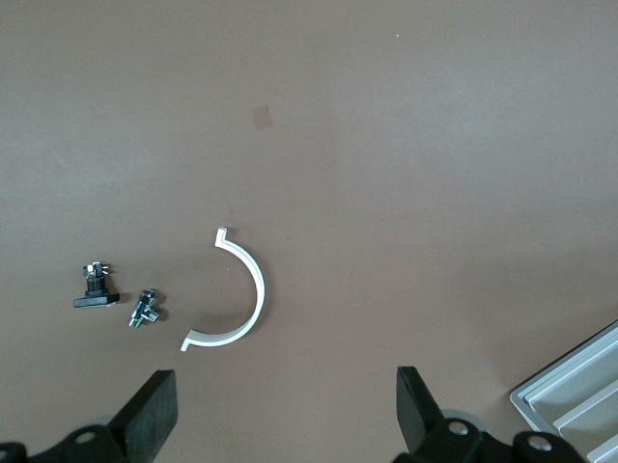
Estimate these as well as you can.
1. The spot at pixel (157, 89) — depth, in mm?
517 millimetres from the camera.
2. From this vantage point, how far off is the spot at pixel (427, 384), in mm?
Its depth is about 583 millimetres.
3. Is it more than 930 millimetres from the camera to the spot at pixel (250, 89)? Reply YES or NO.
NO
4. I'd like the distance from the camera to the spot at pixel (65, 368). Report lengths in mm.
Estimated at 584 millimetres.
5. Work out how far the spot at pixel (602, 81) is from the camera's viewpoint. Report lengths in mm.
I'd say 511 millimetres.
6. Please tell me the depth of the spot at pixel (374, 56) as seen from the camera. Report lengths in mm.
It's roughly 508 millimetres from the lens.
